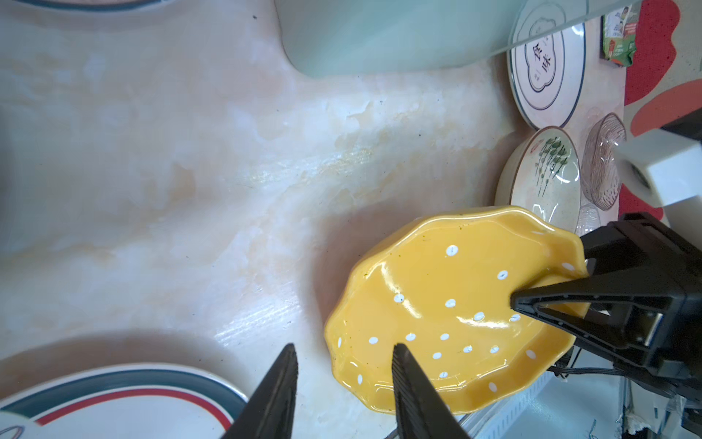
### I need the approach-axis distance from the fingertips to the yellow plate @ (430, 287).
2.9 inches.

### Is my end effector aligned on the yellow plate inside 1.3 inches? (yes/no)
No.

